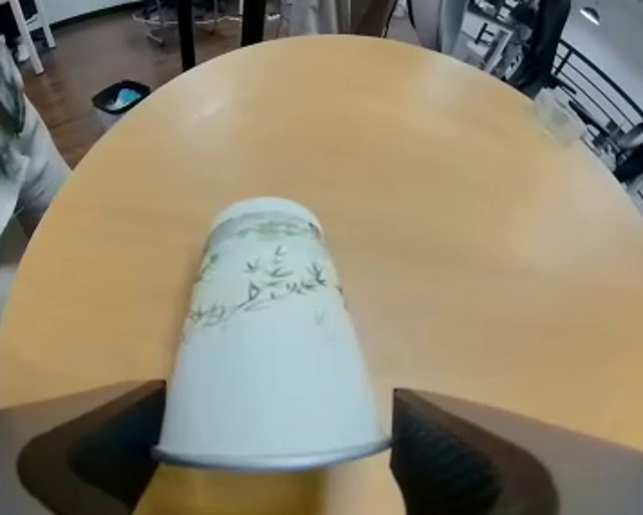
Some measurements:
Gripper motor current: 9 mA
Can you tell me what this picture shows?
A white paper cup with a green leafy print sits between two dark-padded gripper fingers over a round, light wooden table in an indoor room.
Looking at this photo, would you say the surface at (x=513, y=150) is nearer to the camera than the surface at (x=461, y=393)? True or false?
False
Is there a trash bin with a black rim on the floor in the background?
Yes, there is one on the floor at the upper left.
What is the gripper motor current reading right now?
The gripper motor current is 9 mA.
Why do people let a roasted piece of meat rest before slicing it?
Resting helps the meat hold on to its juices, so less runs out when it is cut.
